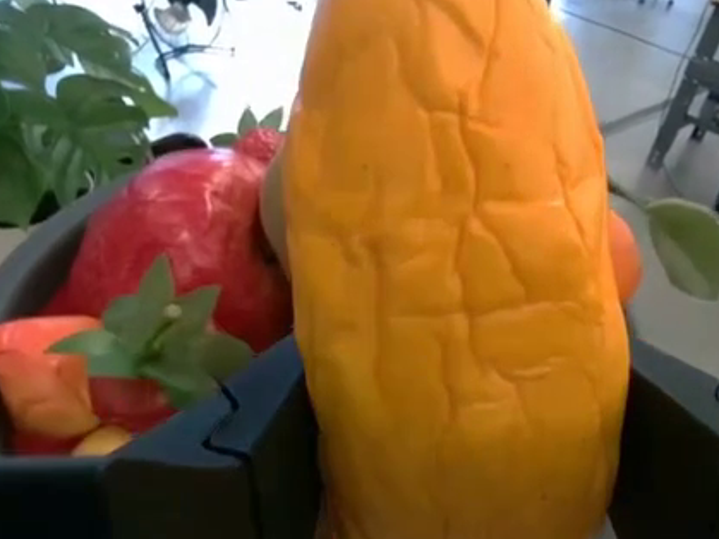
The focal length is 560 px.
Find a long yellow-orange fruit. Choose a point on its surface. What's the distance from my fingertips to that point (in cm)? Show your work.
Where the fingertips would meet: at (464, 345), depth ≈ 10.9 cm
Long yellow-orange fruit: at (460, 335), depth ≈ 7.0 cm
Ahead = object depth − fingertip depth = 7.0 − 10.9 = -3.9 cm
Right of the fingertips ≈ -0.4 cm
Down from the fingertips ≈ -0.8 cm
Distance = √(ahead² + right² + down²) = √((-3.9)² + (-0.4)² + (-0.8)²) = 4.0 cm
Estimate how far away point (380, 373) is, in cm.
7.1
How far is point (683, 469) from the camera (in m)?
0.067
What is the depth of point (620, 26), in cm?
483.4
